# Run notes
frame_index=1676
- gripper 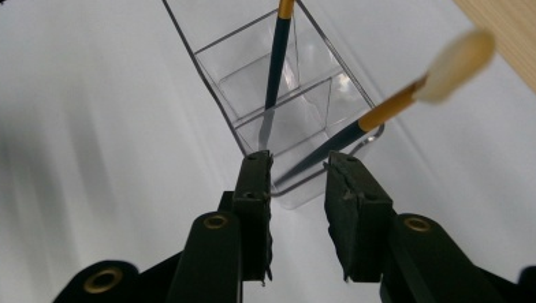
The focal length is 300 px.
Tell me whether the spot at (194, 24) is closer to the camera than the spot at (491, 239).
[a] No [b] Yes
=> [a]
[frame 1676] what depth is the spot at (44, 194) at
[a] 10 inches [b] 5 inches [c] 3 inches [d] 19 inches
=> [a]
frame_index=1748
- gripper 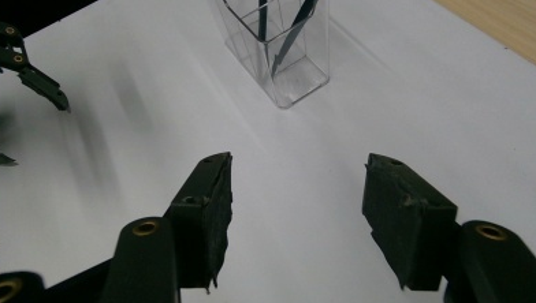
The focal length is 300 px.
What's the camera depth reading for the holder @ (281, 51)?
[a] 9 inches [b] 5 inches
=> [a]
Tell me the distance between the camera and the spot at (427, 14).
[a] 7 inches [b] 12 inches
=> [b]
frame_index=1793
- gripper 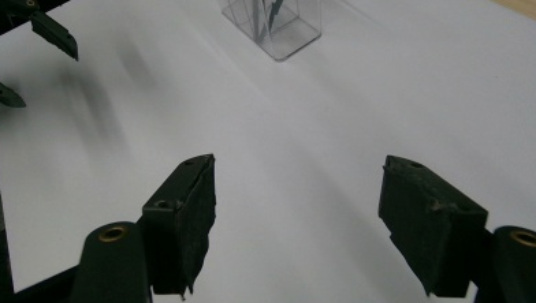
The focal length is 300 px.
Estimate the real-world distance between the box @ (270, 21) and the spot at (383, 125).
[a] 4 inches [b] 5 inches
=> [b]
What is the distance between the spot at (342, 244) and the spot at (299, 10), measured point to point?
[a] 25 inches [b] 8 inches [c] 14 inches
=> [b]
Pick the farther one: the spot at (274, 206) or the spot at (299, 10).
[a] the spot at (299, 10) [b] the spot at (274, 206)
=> [a]
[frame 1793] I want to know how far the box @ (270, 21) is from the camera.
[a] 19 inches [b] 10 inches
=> [b]
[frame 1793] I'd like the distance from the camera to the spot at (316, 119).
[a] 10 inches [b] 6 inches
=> [a]
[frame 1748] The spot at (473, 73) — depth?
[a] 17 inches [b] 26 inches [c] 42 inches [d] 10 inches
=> [d]
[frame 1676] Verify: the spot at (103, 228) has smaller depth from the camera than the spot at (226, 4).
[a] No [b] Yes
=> [b]
